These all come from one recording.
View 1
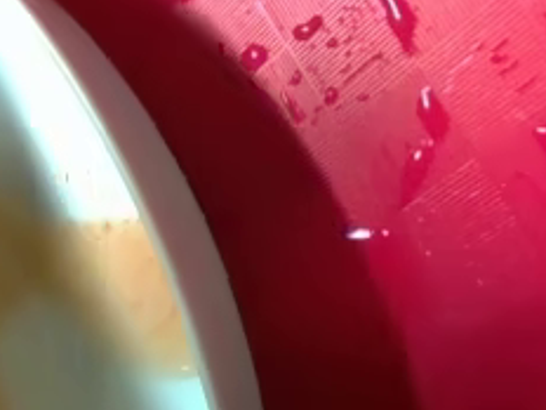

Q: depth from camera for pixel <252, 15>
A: About 98 millimetres.
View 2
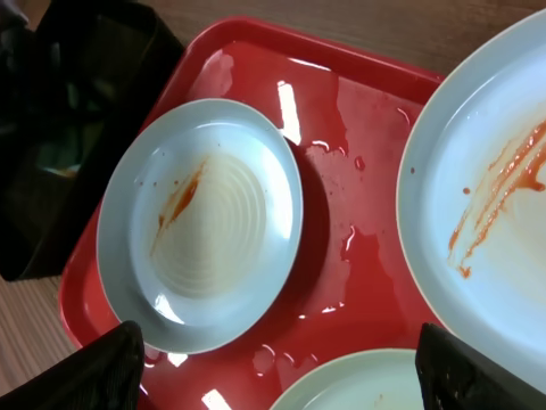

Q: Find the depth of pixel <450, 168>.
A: About 200 millimetres.
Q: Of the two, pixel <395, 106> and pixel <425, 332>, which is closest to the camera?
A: Pixel <425, 332>.
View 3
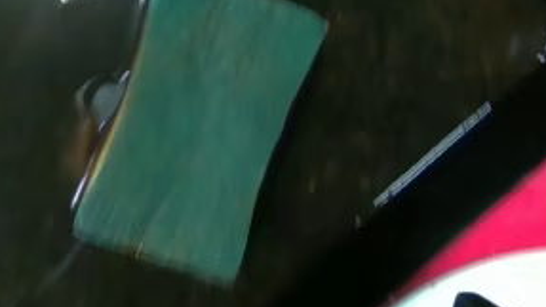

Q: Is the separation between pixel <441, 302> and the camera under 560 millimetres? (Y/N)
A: Y.
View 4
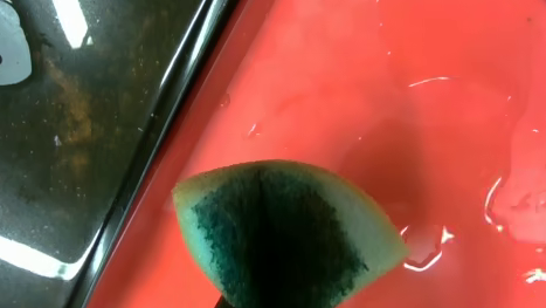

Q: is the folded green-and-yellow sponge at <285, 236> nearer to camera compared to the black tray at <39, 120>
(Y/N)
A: Y.
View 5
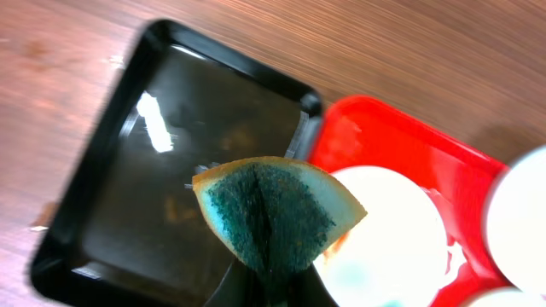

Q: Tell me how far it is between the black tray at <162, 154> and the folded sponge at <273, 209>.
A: About 247 millimetres.
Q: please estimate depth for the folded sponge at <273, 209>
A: About 70 millimetres.
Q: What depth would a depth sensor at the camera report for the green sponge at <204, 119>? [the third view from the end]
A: About 197 millimetres.
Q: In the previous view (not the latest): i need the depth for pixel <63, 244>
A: About 177 millimetres.
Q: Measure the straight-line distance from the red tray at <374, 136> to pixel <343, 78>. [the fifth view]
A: About 76 millimetres.
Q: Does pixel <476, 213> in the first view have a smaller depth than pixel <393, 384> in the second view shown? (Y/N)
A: Y.
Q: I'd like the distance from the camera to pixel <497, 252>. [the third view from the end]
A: About 250 millimetres.
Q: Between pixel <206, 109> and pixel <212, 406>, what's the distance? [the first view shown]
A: About 39 millimetres.
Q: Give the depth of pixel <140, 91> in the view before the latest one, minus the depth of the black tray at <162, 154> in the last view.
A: -121 millimetres.
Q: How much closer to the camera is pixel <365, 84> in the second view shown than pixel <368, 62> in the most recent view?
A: 74 millimetres.
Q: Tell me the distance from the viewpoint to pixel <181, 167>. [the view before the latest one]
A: About 178 millimetres.
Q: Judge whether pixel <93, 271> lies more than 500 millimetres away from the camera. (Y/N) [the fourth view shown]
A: N.
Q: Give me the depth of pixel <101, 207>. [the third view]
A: About 198 millimetres.
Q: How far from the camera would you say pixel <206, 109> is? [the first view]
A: About 104 millimetres.
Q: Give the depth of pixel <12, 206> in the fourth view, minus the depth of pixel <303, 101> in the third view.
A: -60 millimetres.
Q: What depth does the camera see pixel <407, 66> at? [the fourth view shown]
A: About 187 millimetres.
